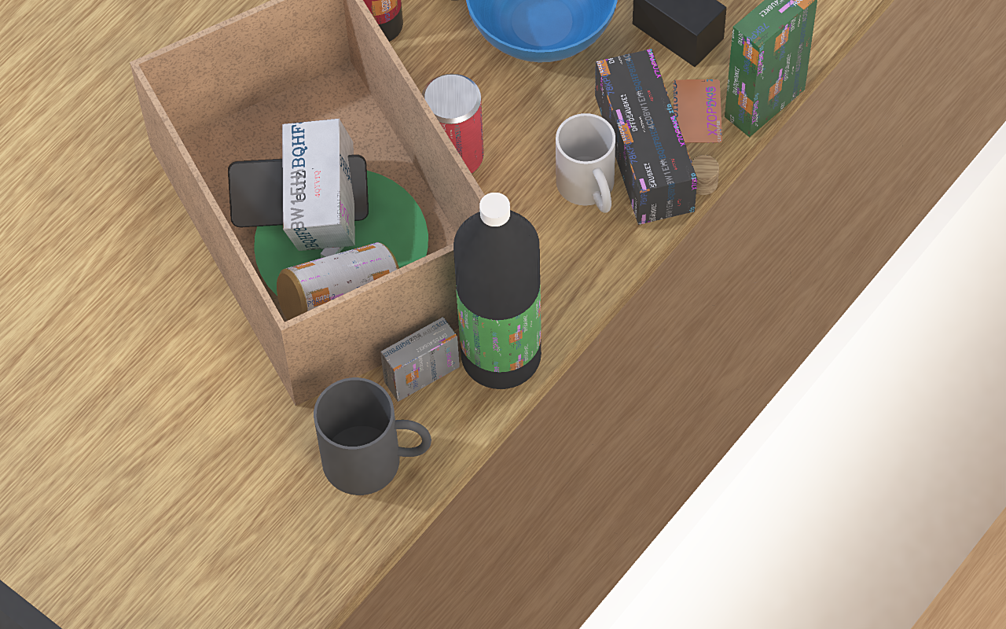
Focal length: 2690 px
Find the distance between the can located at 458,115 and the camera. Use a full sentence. Measured from the camera, the can located at 458,115 is 2.95 metres away.
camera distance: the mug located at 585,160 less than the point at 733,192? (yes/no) yes
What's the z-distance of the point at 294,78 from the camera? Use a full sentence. The point at 294,78 appears at a camera distance of 3.10 metres.
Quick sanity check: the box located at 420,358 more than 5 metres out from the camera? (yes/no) no
